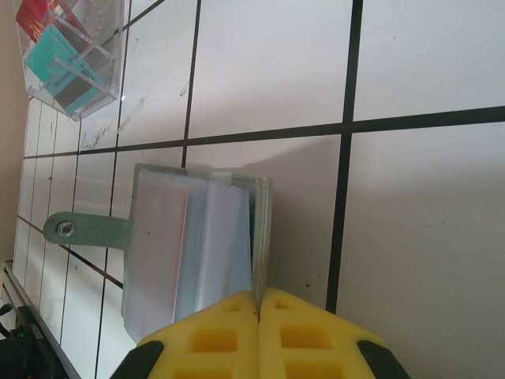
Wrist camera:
i need to know: does the grey-green card holder at pixel column 197, row 245 go farther from the camera or closer to the camera when it's moved to the box at pixel column 67, row 55?
(A) closer
(B) farther
B

In this photo, is the box at pixel column 67, row 55 on the right or the left side of the gripper?
(A) left
(B) right
A

Taking the pale pinkish credit card at pixel column 162, row 237 as the reference point, is the box at pixel column 67, row 55 to the right or to the left in the picture?
(A) left
(B) right
A

Compared with the box at pixel column 67, row 55, is the grey-green card holder at pixel column 197, row 245 on the right or the left in the picture?
(A) right
(B) left
A

Tell me: is the box at pixel column 67, row 55 closer to or farther from the camera than the pale pinkish credit card at pixel column 162, row 237?
(A) farther
(B) closer
A

